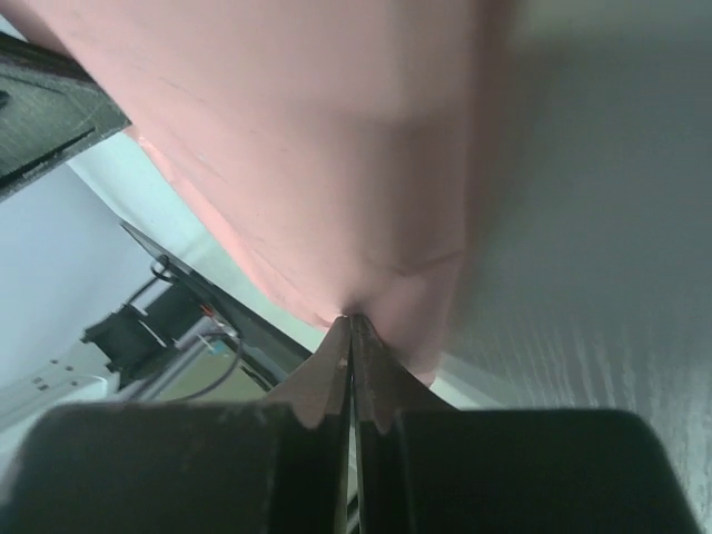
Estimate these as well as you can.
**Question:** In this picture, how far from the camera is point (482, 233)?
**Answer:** 9.3 cm

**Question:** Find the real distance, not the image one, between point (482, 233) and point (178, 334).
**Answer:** 54.5 cm

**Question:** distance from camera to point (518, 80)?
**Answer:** 6.2 cm

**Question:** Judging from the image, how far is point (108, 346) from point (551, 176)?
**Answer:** 55.8 cm

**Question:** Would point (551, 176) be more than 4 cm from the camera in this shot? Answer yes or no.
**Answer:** Yes

